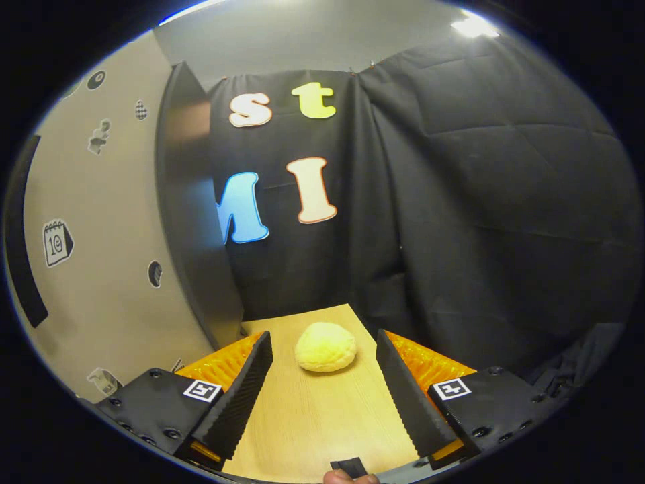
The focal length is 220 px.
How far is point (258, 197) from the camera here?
0.824 meters

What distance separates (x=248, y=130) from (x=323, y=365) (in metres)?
1.017

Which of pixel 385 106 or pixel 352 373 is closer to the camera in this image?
pixel 352 373

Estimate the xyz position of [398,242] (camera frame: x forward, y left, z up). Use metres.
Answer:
(0.871, -0.321, -0.001)

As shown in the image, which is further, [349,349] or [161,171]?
[349,349]

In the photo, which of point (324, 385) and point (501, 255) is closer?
point (324, 385)

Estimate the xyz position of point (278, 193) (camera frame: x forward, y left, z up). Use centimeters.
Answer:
(84.8, 18.0, 22.4)

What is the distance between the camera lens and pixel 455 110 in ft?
1.637

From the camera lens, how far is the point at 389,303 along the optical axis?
2.995ft

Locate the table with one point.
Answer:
(322, 423)

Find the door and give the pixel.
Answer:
(93,236)

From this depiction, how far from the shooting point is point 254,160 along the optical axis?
0.808 m

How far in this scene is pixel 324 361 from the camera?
460 mm

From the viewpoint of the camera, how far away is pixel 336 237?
3.043ft

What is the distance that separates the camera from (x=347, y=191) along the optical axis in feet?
3.038

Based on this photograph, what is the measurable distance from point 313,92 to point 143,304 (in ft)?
3.887

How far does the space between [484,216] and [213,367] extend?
0.729 meters

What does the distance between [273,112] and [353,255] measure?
0.843 metres

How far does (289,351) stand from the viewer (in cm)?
57.2
